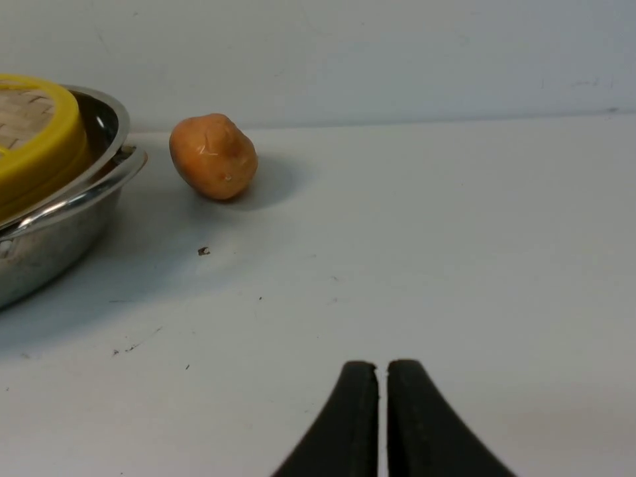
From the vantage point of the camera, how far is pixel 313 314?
0.358 m

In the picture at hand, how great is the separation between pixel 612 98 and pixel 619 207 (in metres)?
0.172

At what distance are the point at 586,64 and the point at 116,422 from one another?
0.468 metres

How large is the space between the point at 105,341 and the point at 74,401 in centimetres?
4.5

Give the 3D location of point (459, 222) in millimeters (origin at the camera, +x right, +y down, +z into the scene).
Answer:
(100, -11, 419)

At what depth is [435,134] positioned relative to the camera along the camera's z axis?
54.2 cm

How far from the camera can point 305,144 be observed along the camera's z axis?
1.822 feet

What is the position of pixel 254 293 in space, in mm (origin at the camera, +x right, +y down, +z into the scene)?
(-40, 35, 382)

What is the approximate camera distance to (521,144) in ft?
1.657

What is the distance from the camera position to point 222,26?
55.0 centimetres

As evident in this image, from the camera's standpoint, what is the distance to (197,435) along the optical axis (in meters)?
0.294

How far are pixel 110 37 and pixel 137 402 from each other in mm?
381

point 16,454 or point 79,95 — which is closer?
point 16,454

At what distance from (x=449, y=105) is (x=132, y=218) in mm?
300

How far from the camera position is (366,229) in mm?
426

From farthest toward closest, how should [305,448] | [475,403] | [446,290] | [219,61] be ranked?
[219,61] → [446,290] → [475,403] → [305,448]

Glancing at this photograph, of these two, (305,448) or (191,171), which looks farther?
(191,171)

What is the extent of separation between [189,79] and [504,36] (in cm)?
29.2

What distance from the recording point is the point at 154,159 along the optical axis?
56.4 cm

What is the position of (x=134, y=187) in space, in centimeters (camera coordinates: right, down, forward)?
(-15.4, -4.3, 52.2)

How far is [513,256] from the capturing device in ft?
1.245

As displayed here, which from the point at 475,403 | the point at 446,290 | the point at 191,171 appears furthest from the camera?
the point at 191,171
